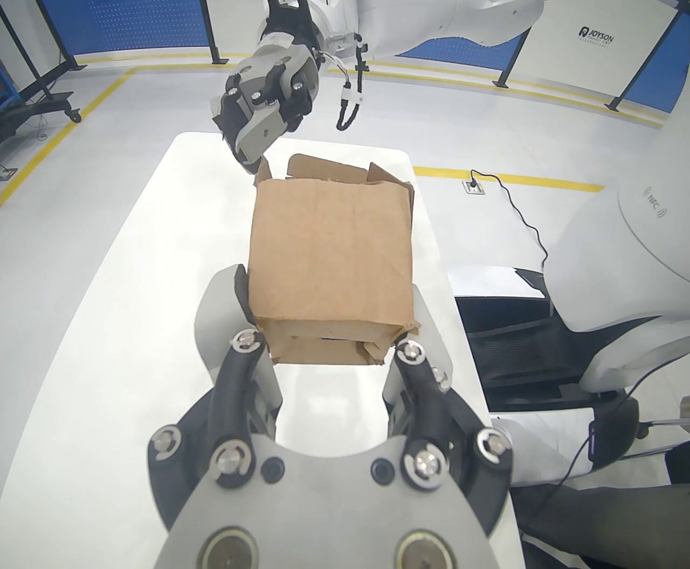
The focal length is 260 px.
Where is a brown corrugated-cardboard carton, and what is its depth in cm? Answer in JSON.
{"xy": [331, 245], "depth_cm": 11.5}
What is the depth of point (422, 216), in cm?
55.0
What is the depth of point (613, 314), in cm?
31.8
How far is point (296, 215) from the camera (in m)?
0.121
